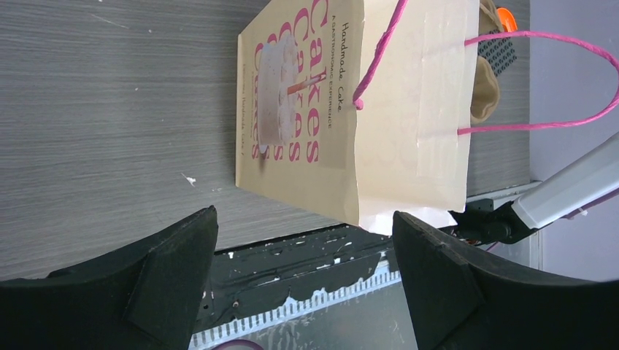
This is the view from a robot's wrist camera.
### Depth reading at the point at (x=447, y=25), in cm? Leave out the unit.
26.4

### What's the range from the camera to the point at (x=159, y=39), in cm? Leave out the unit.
38.6

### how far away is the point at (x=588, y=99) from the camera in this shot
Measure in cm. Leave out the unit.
67.3

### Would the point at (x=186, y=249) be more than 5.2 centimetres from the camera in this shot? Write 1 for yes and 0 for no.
1

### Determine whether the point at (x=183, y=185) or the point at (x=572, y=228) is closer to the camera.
point at (x=183, y=185)

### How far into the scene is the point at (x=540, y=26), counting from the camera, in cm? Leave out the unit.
73.4

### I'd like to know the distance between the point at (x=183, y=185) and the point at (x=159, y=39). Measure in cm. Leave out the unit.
18.4

